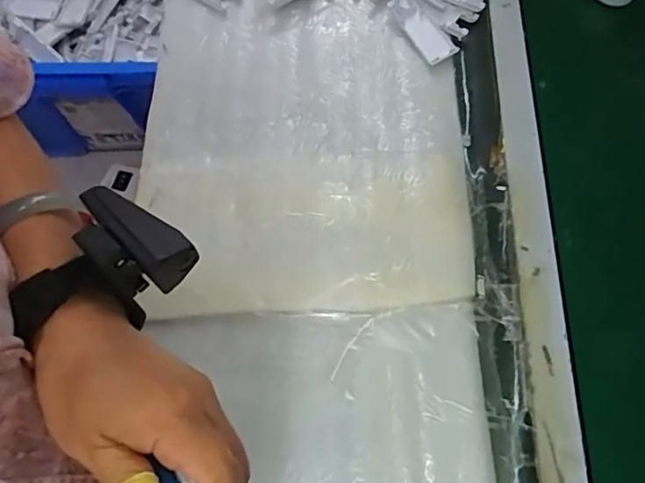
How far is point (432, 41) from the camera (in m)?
0.635
